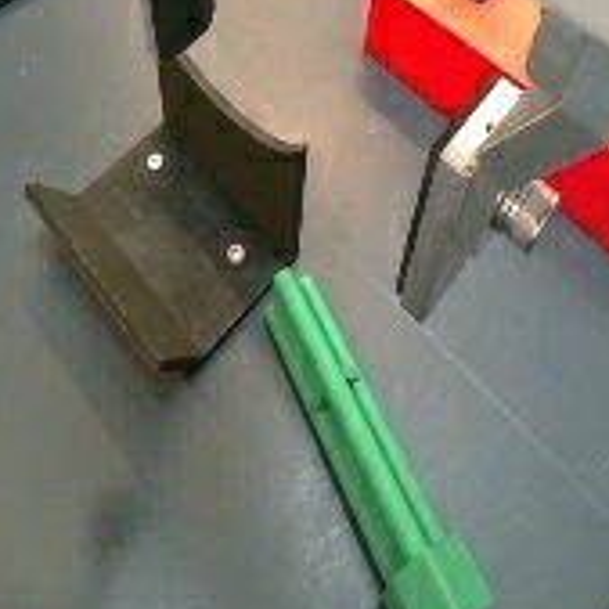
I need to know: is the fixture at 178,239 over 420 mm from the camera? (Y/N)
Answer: N.
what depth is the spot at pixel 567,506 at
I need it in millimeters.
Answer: 297
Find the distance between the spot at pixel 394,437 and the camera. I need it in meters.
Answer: 0.304
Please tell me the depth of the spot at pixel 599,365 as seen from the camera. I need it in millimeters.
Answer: 331
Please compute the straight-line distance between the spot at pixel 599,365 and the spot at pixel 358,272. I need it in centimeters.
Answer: 14.1
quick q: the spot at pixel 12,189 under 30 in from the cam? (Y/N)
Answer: Y.
